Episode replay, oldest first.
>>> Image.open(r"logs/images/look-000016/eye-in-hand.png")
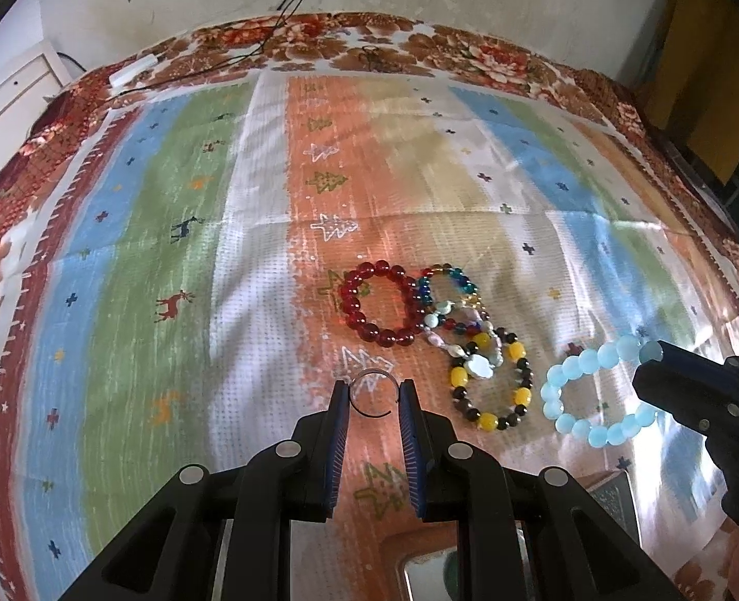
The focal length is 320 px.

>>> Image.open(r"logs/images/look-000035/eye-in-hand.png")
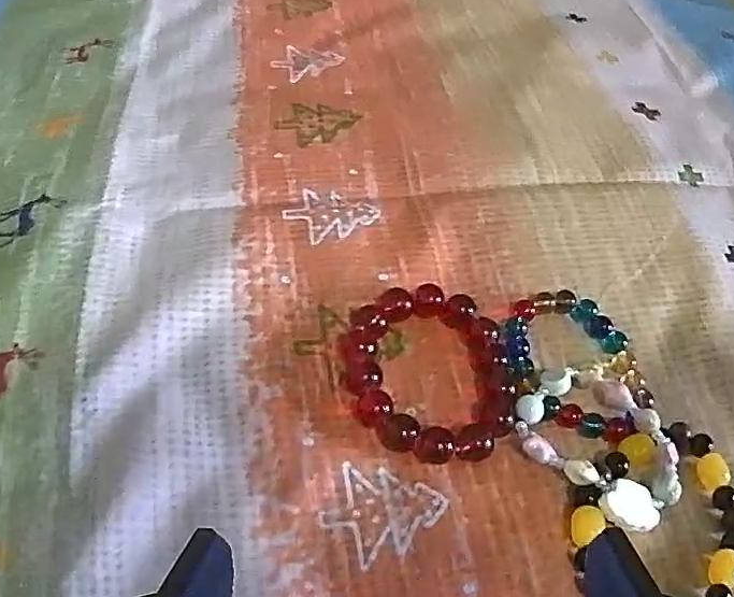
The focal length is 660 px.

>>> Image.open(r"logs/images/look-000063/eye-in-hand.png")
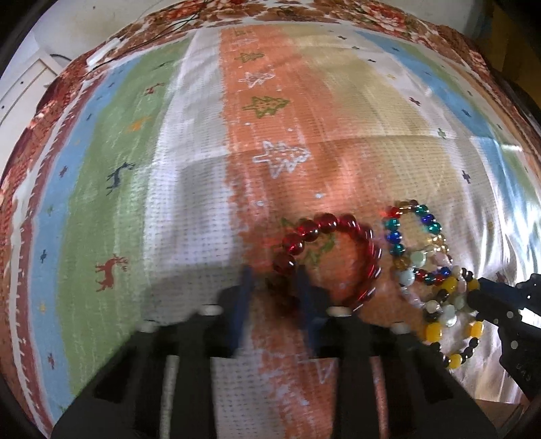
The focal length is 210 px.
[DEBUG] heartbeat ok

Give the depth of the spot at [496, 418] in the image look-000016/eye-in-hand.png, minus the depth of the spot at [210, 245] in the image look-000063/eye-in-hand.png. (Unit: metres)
0.074m

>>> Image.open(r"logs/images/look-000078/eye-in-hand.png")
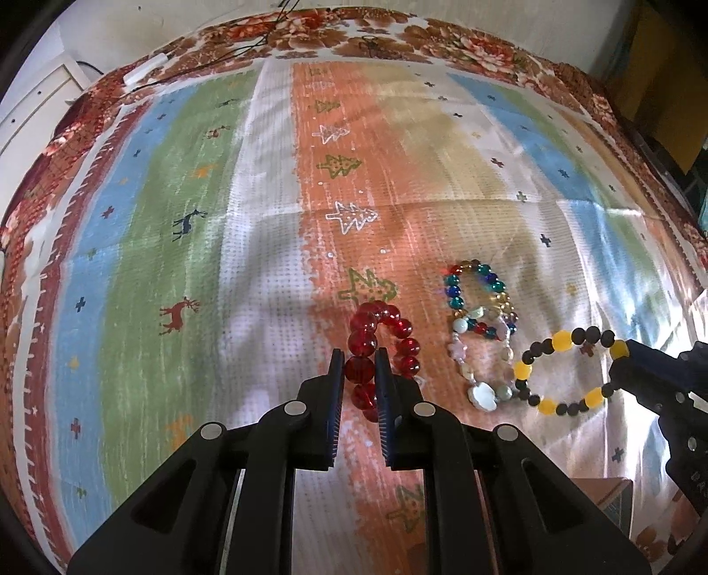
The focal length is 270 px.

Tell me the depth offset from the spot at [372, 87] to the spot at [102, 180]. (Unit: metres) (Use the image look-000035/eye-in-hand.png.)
around -0.056m

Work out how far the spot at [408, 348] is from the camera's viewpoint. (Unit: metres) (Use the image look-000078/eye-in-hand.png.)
around 0.167m

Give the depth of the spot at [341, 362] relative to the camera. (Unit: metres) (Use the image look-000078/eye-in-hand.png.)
around 0.111m

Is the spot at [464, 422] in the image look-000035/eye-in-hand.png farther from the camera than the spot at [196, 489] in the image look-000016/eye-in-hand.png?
yes

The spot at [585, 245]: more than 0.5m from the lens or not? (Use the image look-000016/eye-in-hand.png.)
no

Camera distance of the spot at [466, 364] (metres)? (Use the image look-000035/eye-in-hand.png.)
around 0.246m

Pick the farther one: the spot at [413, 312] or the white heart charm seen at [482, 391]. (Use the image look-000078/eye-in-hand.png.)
the spot at [413, 312]

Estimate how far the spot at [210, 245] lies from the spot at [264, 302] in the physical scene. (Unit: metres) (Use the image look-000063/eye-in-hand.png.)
around 0.047m

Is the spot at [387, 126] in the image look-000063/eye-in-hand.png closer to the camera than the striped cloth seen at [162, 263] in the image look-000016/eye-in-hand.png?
yes

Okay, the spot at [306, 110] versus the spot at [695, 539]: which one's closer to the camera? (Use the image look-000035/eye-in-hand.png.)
the spot at [695, 539]

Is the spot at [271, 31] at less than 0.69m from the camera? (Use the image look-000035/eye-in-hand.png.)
yes

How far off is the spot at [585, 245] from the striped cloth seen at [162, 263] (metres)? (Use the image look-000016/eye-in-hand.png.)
around 0.452m

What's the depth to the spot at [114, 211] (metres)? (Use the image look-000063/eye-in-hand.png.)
around 0.131m

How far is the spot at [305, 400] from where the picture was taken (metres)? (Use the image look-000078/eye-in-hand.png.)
around 0.085m

